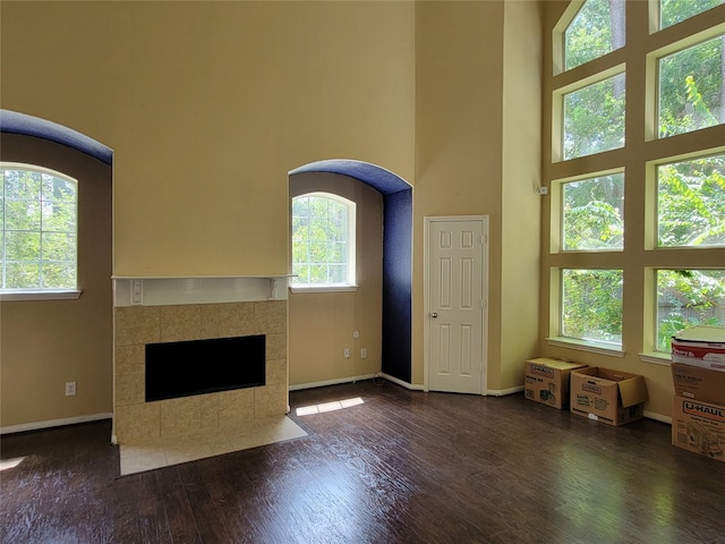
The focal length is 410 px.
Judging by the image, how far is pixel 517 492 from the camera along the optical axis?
2.73 metres

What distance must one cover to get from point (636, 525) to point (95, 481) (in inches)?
139

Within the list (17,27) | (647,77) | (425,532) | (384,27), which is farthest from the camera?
(384,27)

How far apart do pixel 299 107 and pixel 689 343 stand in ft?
13.8

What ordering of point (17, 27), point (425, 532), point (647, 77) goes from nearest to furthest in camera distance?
point (425, 532) < point (17, 27) < point (647, 77)

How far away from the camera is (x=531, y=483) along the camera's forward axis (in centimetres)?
284

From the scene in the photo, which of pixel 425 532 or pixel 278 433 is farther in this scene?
pixel 278 433

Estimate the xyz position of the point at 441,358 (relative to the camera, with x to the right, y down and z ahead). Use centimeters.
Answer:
(94, 104, 489)

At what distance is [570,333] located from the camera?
193 inches

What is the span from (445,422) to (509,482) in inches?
44.7

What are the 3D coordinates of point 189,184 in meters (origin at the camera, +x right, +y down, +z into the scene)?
(-1.60, -0.81, 3.78)

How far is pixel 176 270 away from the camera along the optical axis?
3742 millimetres

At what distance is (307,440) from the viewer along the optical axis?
357 centimetres

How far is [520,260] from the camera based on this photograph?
4.84 metres

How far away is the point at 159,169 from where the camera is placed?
3.66 m

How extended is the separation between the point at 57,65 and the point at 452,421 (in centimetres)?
463

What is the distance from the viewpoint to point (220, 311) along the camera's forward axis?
3.92 m

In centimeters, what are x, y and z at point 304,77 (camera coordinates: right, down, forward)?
(-61, -205, 429)

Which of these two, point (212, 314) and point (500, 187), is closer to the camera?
point (212, 314)

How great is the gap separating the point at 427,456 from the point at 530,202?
3.22 meters

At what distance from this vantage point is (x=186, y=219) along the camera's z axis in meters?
3.77

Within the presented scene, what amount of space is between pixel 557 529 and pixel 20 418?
4430 millimetres

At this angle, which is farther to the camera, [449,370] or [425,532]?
[449,370]
